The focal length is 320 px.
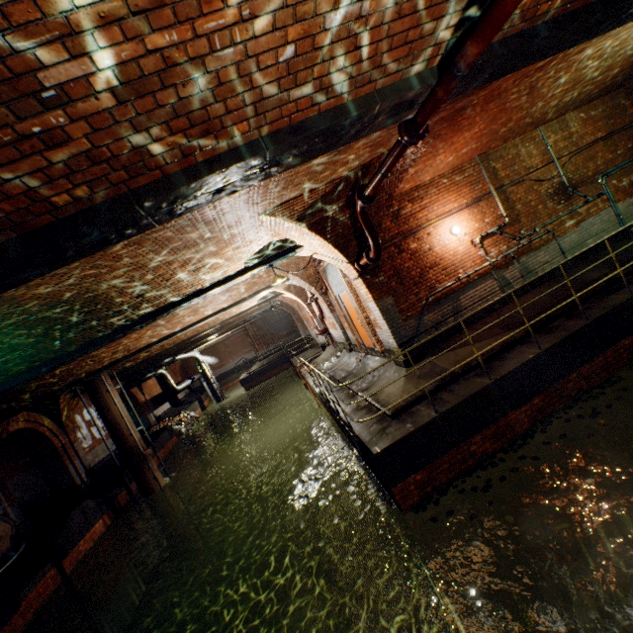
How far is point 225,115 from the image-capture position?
2.57 metres

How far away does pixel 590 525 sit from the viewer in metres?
6.28

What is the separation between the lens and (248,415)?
37438 millimetres

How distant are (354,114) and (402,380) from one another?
6.02m

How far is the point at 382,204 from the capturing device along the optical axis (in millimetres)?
7297

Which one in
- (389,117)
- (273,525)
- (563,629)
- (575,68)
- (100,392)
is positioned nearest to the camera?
(389,117)

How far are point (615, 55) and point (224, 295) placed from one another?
12.2 metres

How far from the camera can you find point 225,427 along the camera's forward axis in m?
34.8

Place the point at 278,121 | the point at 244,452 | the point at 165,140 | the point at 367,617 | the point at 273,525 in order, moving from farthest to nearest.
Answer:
1. the point at 244,452
2. the point at 273,525
3. the point at 367,617
4. the point at 278,121
5. the point at 165,140

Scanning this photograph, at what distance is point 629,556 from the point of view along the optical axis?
6156 mm

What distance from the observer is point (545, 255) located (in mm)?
8992

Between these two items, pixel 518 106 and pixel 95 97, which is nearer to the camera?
pixel 95 97

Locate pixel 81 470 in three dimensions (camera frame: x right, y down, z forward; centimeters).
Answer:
(-1170, 766, 1577)

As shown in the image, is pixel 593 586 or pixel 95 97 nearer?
pixel 95 97

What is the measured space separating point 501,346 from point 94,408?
21989mm

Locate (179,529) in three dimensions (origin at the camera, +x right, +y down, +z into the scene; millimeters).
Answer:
(-6015, 9360, 13898)

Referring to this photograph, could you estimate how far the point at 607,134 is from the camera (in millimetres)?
9492

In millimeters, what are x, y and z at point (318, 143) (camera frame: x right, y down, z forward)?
(26, -1798, 3297)

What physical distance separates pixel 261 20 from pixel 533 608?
958cm

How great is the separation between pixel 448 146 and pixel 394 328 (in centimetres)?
447

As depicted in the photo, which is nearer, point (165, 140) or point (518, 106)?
point (165, 140)

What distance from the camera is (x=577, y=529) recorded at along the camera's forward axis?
6227mm

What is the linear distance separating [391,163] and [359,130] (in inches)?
56.3
